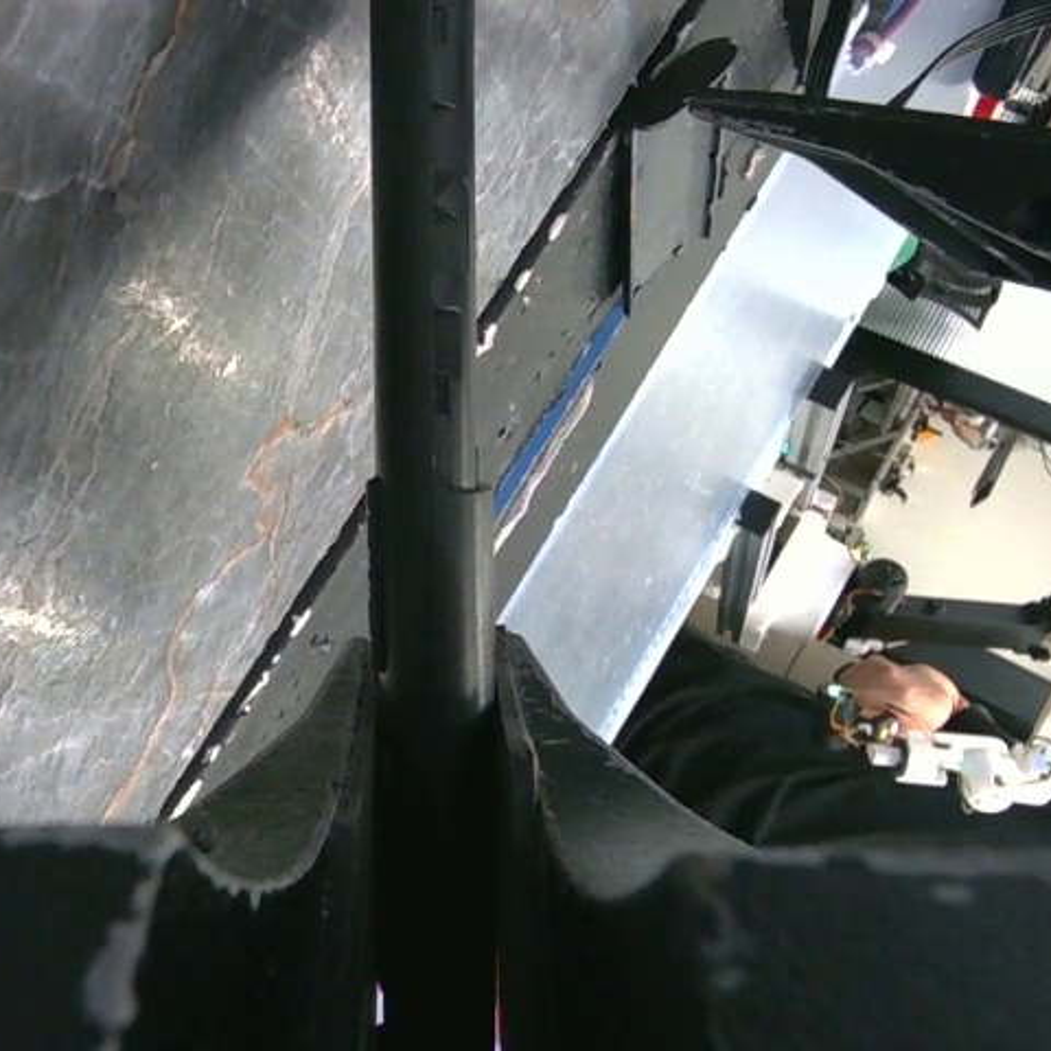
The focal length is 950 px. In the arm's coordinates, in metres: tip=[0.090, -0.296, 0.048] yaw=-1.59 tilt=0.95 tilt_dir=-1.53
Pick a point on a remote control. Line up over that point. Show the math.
Remote control: pixel (425, 329)
Where the gripper would land: (237, 529)
Gap right in the picture ~ -0.003 m
Gap up in the picture ~ 0.063 m
Picture right, in the arm's axes = (cos(yaw), sin(yaw)) = (cos(-1.59), sin(-1.59)) = (-0.019, -1.000)
Picture up, in the arm's axes = (-sin(yaw), cos(yaw)) = (1.000, -0.019)
Move = gap right * picture right + gap up * picture up = -0.003 * (-0.019, -1.000) + 0.063 * (1.000, -0.019) = (0.063, 0.002) m
Target = tip + move = (0.090, -0.296) + (0.063, 0.002) = (0.153, -0.294) m
Length of the move = sqrt(0.063**2 + 0.002**2) = 0.063 m
Lined up before the move (within 0.02 m)? 0.063 >= 0.02, so no
